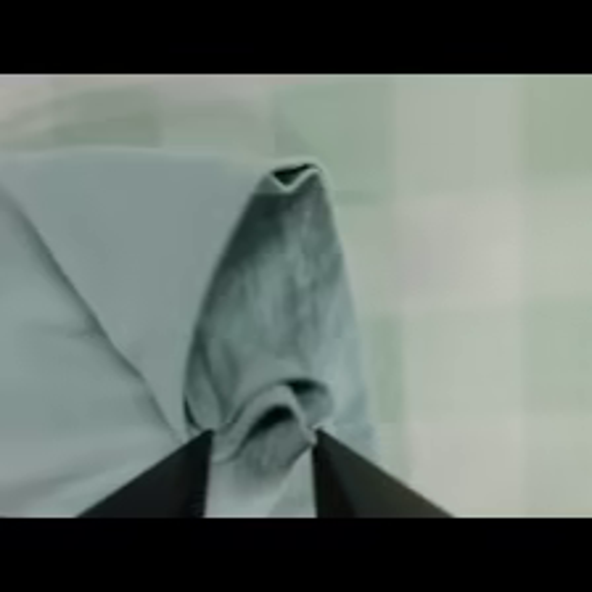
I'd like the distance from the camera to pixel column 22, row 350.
Maybe 23.7 cm.

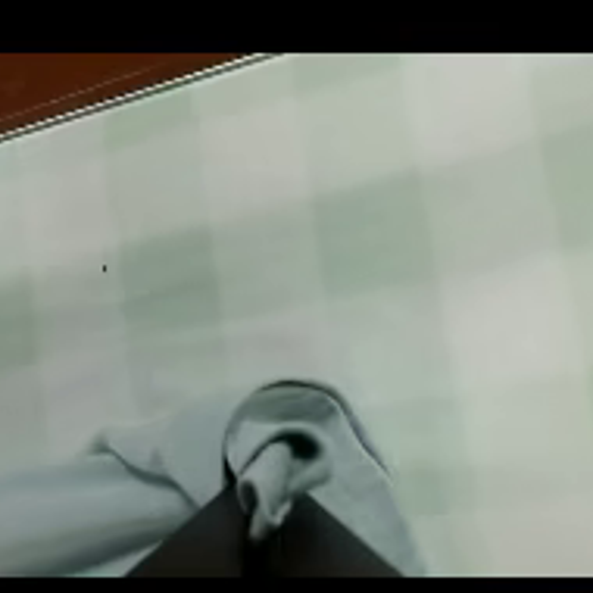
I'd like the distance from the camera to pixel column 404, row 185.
Maybe 25.7 cm.

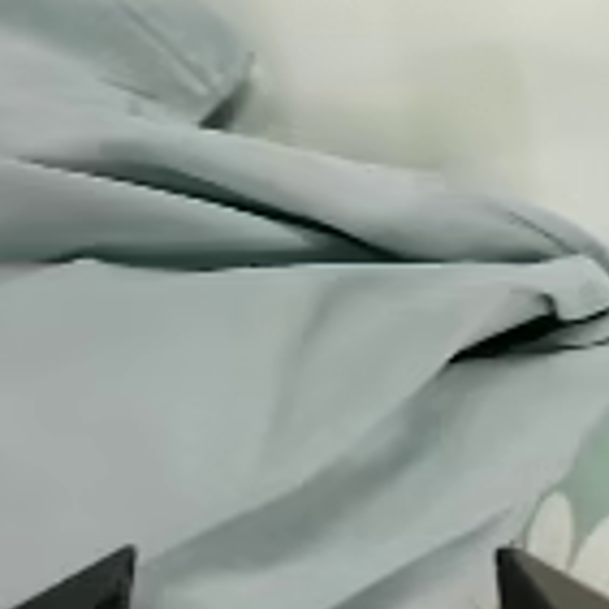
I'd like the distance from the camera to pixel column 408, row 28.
Maybe 35.4 cm.

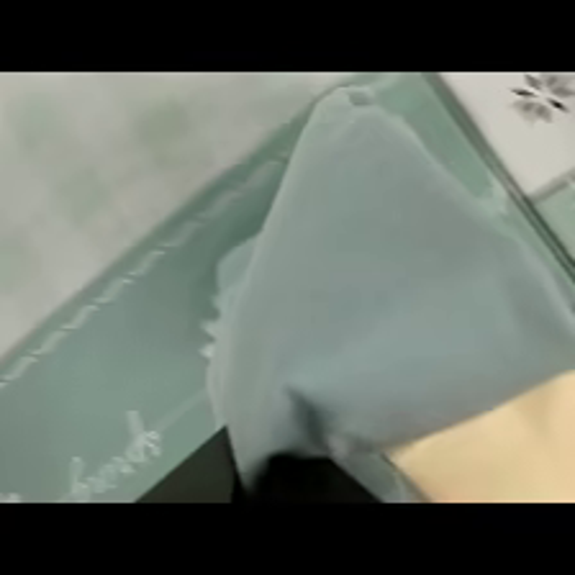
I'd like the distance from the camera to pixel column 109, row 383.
Maybe 48.7 cm.

